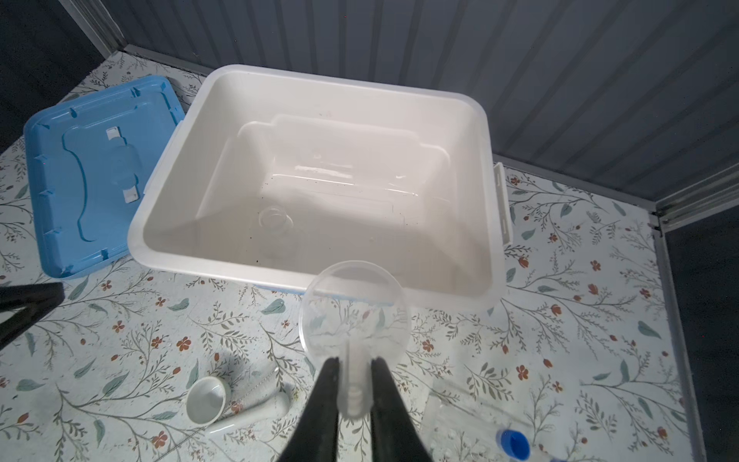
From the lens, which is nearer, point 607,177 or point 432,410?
point 432,410

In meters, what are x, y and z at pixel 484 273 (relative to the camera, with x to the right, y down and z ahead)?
(0.114, 0.040, 0.229)

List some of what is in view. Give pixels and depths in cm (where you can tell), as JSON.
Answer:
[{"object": "box", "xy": [200, 266], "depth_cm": 21.1}, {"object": "clear dish", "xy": [354, 316]}]

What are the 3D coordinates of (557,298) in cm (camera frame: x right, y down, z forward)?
(30.5, 10.4, 38.9)

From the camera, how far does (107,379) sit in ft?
1.06

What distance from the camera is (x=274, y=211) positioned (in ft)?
1.40

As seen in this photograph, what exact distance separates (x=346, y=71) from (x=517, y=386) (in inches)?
21.17

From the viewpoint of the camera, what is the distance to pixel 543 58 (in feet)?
1.20

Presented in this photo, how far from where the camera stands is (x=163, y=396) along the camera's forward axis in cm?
31.9

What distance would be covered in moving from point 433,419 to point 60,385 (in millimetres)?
462

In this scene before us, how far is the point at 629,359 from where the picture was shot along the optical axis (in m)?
0.36

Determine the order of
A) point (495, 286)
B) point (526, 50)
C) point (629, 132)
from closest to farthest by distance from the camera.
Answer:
point (495, 286) → point (526, 50) → point (629, 132)

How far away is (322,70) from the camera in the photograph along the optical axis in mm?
499

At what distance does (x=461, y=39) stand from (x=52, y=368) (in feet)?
2.24

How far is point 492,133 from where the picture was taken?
0.49 m

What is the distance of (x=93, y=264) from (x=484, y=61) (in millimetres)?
639

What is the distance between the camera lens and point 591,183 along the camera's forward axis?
0.51m

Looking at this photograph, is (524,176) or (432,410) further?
(524,176)
